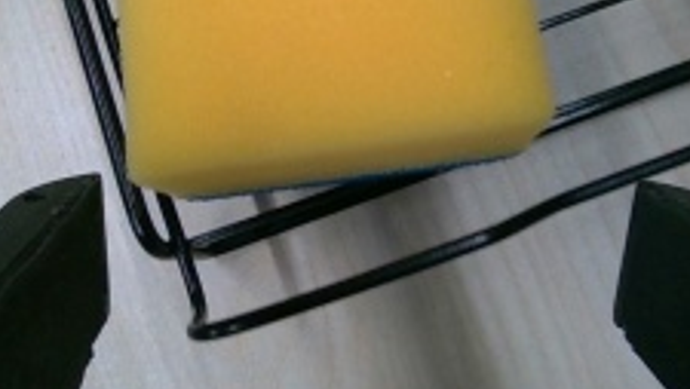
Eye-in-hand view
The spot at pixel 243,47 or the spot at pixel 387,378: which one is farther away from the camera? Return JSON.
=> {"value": "spot at pixel 387,378"}
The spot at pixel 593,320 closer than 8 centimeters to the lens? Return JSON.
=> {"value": false}
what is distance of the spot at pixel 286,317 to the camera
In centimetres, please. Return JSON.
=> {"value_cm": 17.1}
